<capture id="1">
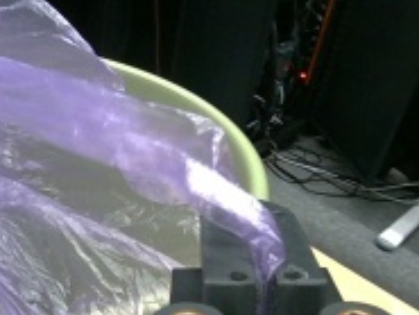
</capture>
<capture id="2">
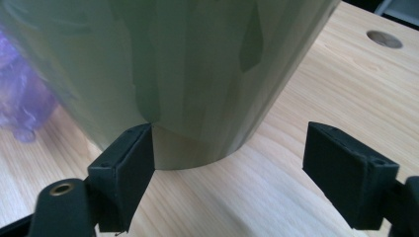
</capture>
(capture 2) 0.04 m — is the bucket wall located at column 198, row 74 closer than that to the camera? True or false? false
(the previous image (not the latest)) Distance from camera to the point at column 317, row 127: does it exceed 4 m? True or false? false
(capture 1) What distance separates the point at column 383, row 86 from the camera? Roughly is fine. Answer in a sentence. The camera's distance to the point at column 383, row 86 comes out to 1.7 m.
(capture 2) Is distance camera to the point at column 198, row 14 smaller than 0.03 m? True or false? false
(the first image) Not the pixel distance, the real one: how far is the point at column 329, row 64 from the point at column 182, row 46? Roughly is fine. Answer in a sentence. The point at column 182, row 46 lies at a distance from the point at column 329, row 64 of about 0.7 m.
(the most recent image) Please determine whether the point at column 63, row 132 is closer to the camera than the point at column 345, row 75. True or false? true
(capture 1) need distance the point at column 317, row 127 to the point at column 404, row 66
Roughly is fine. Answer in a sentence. The segment joining the point at column 317, row 127 and the point at column 404, row 66 has a length of 0.5 m.
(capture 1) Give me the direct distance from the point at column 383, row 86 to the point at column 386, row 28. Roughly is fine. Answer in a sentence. From the point at column 383, row 86 to the point at column 386, row 28 it is 0.2 m.
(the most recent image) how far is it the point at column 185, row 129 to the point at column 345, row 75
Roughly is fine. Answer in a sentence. A straight line from the point at column 185, row 129 to the point at column 345, row 75 would be 0.2 m long.
